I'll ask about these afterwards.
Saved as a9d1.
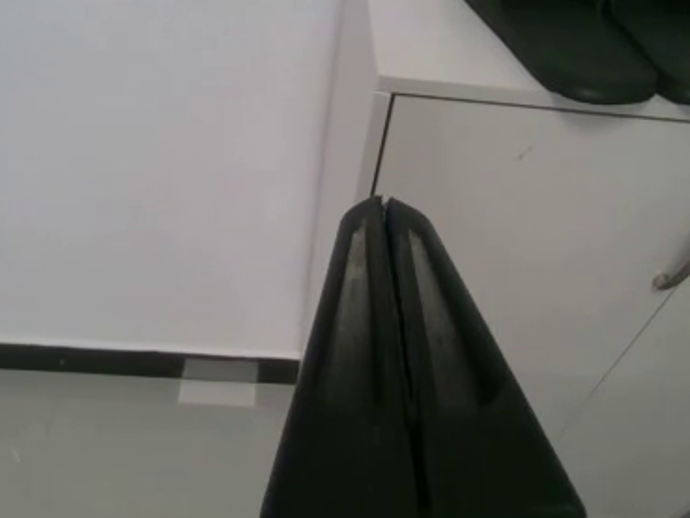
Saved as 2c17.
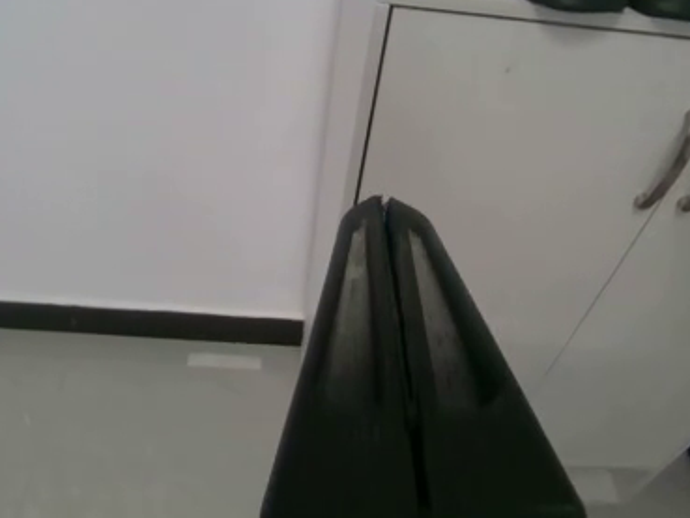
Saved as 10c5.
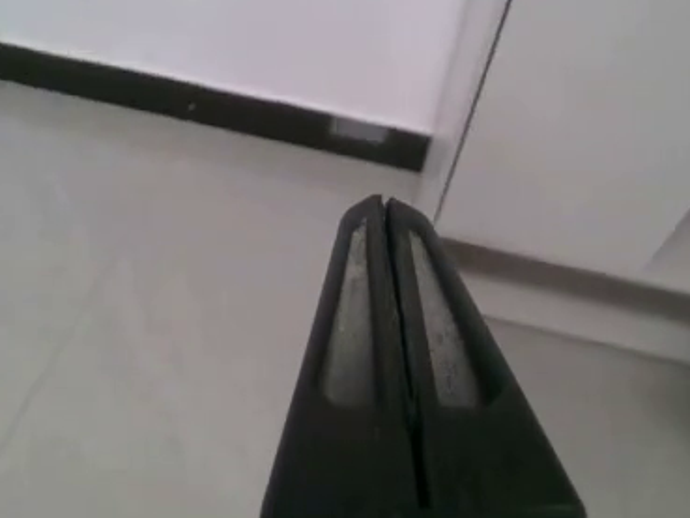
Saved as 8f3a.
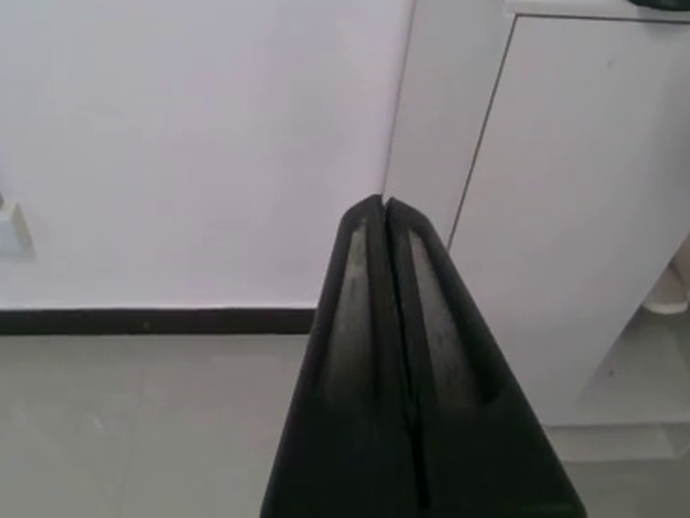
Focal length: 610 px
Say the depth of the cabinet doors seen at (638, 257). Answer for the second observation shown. The camera's distance to the cabinet doors seen at (638, 257) comes out to 45.1 centimeters.
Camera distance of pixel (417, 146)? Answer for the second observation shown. Seen from the camera, pixel (417, 146) lies at a depth of 36.3 centimeters.
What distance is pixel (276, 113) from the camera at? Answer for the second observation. The camera is separated from pixel (276, 113) by 61.3 centimeters.
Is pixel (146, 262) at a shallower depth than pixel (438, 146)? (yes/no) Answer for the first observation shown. no
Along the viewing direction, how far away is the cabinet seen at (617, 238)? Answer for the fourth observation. The estimated depth of the cabinet seen at (617, 238) from the camera is 50.4 centimeters.
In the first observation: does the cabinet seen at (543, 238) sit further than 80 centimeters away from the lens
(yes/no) no
